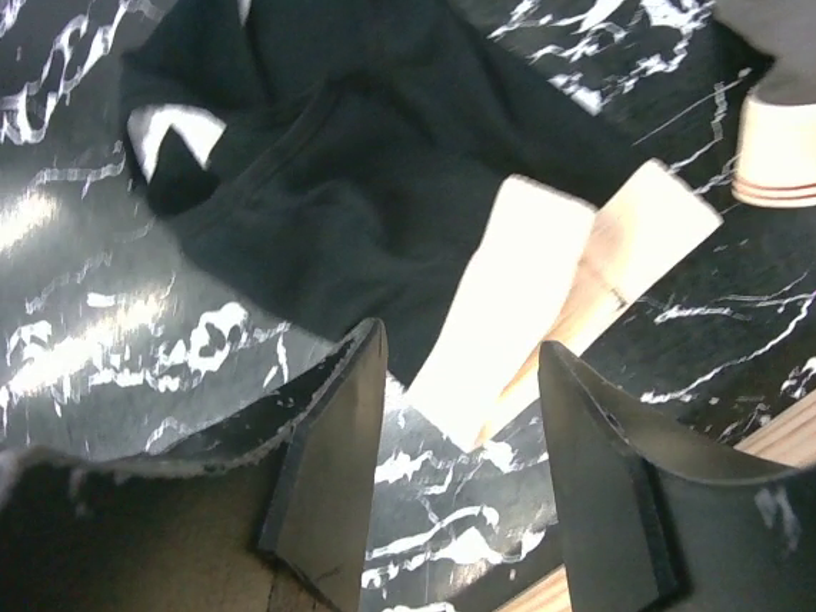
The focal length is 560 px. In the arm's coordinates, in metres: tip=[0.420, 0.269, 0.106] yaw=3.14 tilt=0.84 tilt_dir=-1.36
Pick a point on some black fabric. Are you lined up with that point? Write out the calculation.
Black fabric: at (379, 120)
Where the gripper would land if lowered straight down: (496, 320)
Error right in the picture ≈ -0.056 m
Error up in the picture ≈ 0.083 m
Picture right, in the arm's axes = (cos(yaw), sin(yaw)) = (cos(3.14), sin(3.14)) = (-1.000, 0.002)
Picture up, in the arm's axes = (-sin(yaw), cos(yaw)) = (-0.002, -1.000)
Move = error right × picture right + error up × picture up = -0.056 × (-1.000, 0.002) + 0.083 × (-0.002, -1.000) = (0.056, -0.083) m
New position = tip + move = (0.420, 0.269) + (0.056, -0.083) = (0.476, 0.186) m
Distance to move = √(0.056² + (-0.083)²) = 0.100 m
Lined up (within 0.02 m)? 0.100 ≥ 0.02, so no
